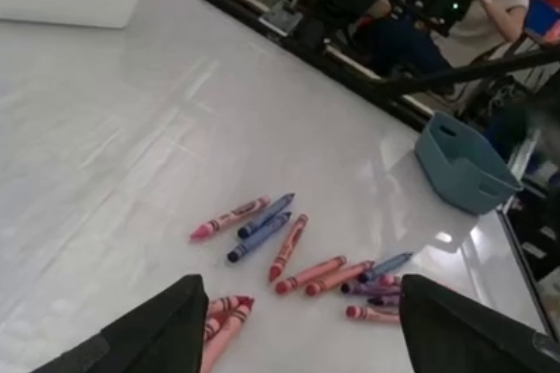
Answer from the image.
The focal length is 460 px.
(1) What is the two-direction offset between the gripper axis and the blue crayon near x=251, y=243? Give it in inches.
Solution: To center the blue crayon near x=251, y=243 on the tool axis, the gripper moves 0.7 inches to the left and 3.0 inches down.
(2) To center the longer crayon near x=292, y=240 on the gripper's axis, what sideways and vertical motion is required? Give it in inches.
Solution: The alignment correction needed for the longer crayon near x=292, y=240 in the end effector's frame is 0.6 inches to the right and 3.3 inches down.
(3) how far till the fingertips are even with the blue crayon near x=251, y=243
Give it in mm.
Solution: Around 212 millimeters to go.
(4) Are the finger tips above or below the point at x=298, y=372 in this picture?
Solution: The finger tips appear above the point at x=298, y=372 in the picture.
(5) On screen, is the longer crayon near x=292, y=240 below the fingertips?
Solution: No.
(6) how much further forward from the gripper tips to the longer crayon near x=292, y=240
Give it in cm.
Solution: Close to 24.0 centimeters.
